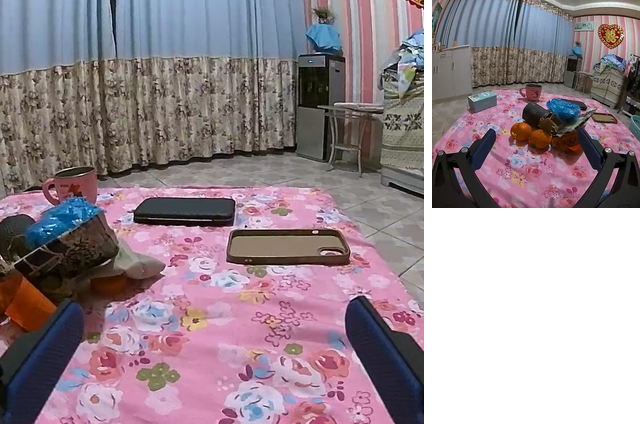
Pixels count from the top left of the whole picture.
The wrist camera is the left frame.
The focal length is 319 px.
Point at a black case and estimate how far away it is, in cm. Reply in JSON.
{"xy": [184, 211], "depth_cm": 47.5}
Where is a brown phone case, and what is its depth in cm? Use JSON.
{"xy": [287, 247], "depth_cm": 38.5}
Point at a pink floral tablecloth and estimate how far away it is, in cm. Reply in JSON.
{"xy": [212, 409], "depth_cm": 17.7}
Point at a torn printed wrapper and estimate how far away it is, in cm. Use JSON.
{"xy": [81, 252], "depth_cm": 26.0}
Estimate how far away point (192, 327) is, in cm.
25.3
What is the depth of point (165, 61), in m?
2.408
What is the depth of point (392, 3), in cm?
197.7
